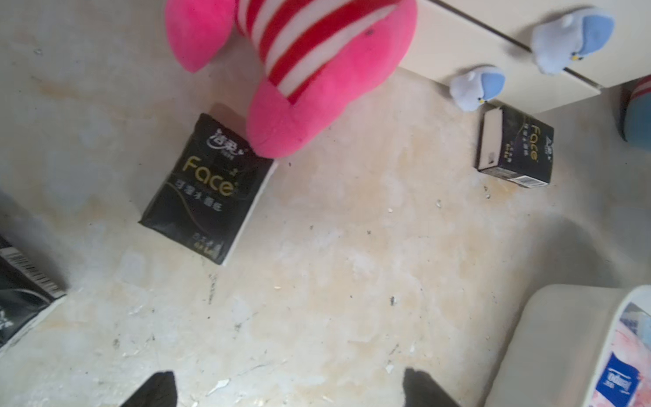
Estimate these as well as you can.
Question: Can you estimate how far the spot at pixel x=408, y=217 is from the spot at pixel x=517, y=369?
(A) 21 cm
(B) 15 cm
(C) 10 cm
Answer: B

Question: The spot at pixel x=105, y=175 further away than the spot at pixel x=517, y=369?
(A) Yes
(B) No
Answer: B

Question: Estimate the extra distance from the camera to the spot at pixel x=465, y=131 compared with the spot at pixel x=492, y=24.
(A) 7 cm
(B) 3 cm
Answer: A

Question: Depth ordering question: the spot at pixel x=408, y=217 in front of the spot at pixel x=223, y=353 relative to the camera?
(A) No
(B) Yes
Answer: A

Question: depth from camera for the spot at pixel x=314, y=221
(A) 149 cm
(B) 76 cm
(C) 20 cm
(D) 39 cm
Answer: C

